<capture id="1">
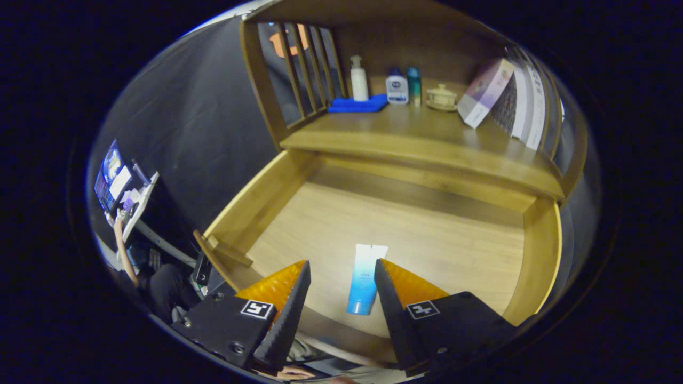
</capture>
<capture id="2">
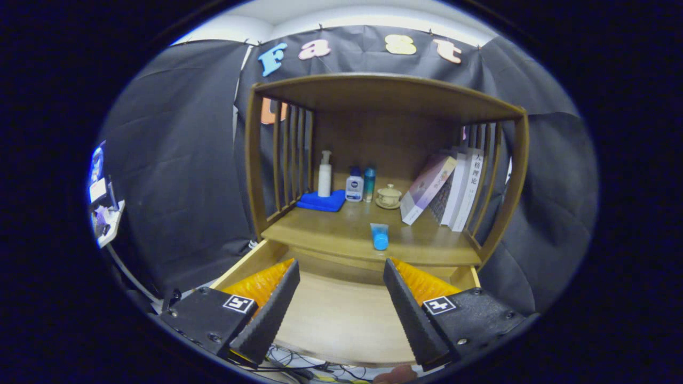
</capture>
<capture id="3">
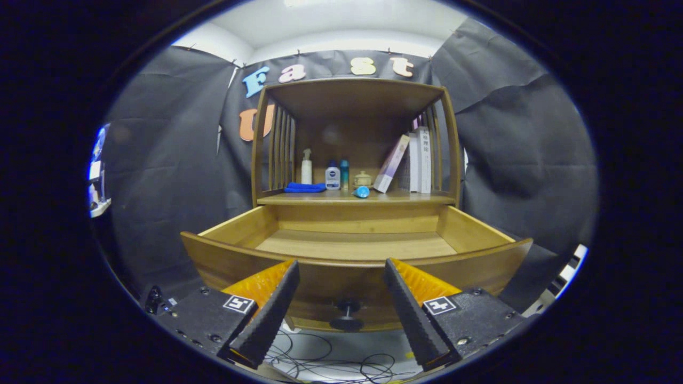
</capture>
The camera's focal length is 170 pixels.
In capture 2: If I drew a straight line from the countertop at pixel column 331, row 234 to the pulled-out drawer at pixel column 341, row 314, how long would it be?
about 21.9 centimetres
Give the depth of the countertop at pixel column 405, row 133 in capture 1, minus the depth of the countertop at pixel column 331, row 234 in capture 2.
-14.2 centimetres
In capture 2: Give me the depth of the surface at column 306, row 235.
about 38.0 centimetres
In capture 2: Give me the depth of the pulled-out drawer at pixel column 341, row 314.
about 26.9 centimetres
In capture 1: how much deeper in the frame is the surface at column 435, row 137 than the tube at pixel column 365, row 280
about 3.8 centimetres
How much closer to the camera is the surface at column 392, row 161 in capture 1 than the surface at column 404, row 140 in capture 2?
23.3 centimetres
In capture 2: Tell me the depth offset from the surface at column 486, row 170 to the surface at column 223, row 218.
about 66.4 centimetres
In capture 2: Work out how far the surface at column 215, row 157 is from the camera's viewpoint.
about 83.1 centimetres
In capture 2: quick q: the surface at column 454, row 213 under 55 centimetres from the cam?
yep
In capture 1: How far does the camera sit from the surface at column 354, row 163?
about 36.2 centimetres
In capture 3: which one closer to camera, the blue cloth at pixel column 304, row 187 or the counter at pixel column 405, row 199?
the counter
